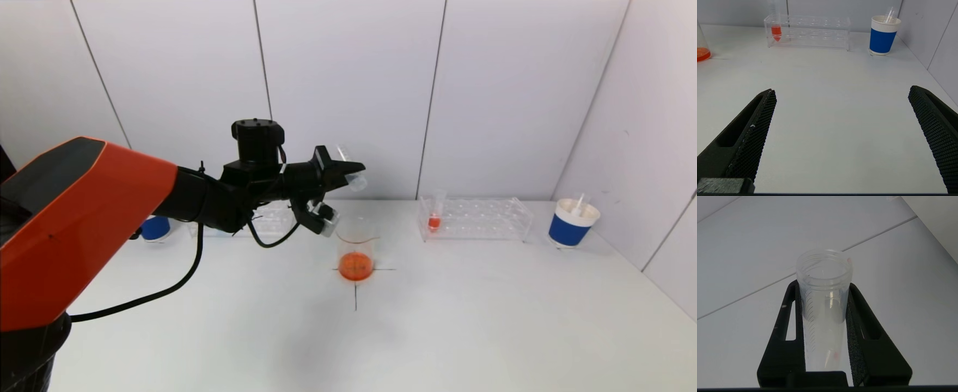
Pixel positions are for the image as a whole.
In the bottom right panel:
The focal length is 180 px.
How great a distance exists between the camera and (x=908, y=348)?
1.026ft

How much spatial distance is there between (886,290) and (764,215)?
40.4 cm

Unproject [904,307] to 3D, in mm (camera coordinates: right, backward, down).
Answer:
(139, -335, 24)

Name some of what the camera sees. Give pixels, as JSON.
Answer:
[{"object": "tube", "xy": [824, 305]}]

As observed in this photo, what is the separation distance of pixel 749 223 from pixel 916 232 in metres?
0.446

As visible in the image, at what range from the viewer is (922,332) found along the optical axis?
0.316 m

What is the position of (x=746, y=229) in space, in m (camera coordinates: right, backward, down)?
(-0.247, -0.505, -0.194)

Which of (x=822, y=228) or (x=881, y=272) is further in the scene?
(x=822, y=228)

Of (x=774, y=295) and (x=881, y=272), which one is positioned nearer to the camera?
(x=881, y=272)

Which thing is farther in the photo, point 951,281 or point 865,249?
point 865,249

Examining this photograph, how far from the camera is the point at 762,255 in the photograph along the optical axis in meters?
0.461

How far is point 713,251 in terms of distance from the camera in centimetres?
52.0

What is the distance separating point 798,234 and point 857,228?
148 millimetres

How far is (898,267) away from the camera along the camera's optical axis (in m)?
0.363

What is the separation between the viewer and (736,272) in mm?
471

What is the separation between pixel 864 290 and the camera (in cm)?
36.3

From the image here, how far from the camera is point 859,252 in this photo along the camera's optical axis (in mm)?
393

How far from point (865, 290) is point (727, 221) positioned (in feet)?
1.632
